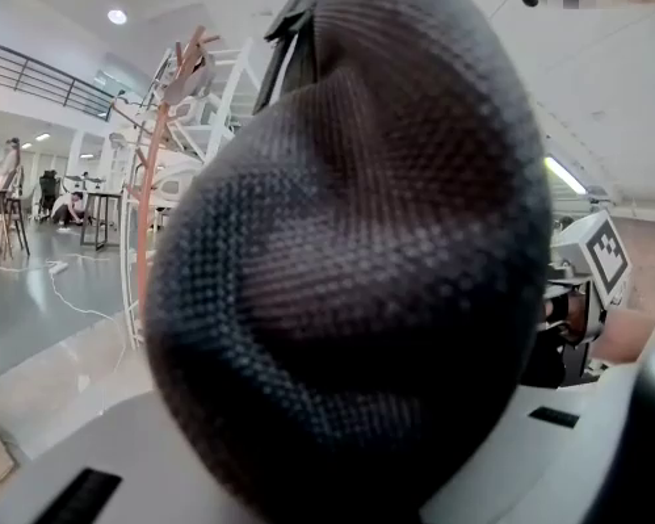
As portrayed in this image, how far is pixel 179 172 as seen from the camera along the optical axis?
2.955 feet

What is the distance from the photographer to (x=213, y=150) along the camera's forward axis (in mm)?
834

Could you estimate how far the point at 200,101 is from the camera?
0.79m

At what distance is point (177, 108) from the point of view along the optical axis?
0.78 m

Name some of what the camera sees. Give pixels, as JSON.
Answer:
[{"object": "rack", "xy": [146, 216]}]

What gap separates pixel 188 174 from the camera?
3.040ft
